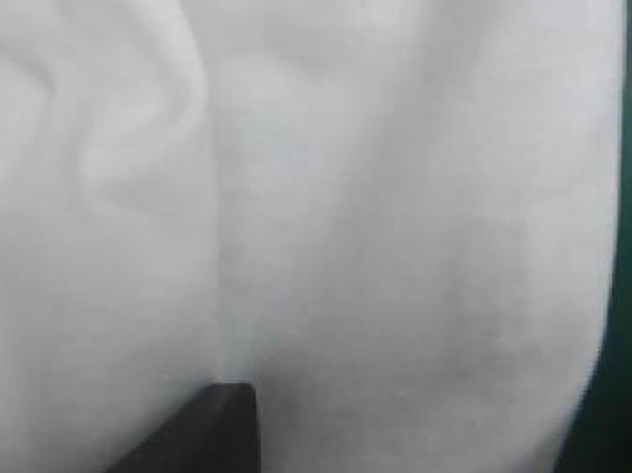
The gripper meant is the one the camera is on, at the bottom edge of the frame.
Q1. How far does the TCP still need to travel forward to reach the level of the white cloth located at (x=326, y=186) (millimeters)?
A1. 10 millimeters

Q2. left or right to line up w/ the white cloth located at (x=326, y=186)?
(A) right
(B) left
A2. B

